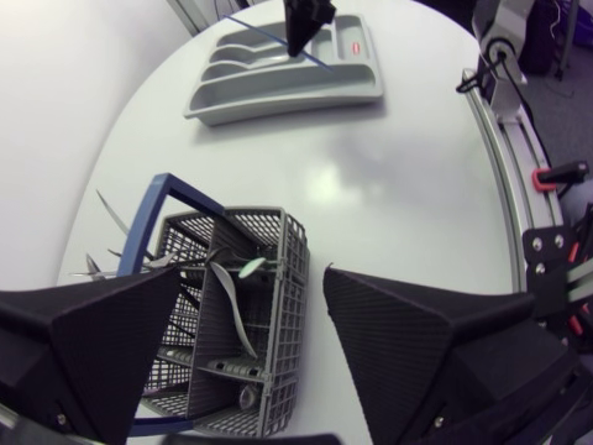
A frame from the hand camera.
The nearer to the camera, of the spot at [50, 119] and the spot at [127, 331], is the spot at [127, 331].
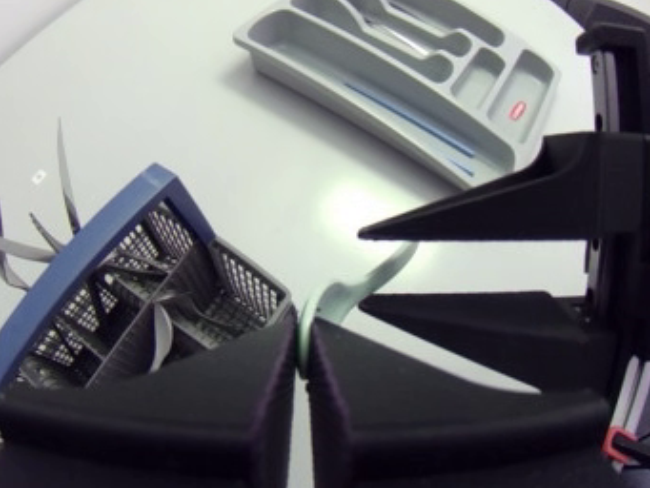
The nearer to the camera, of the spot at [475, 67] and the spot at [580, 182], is the spot at [580, 182].
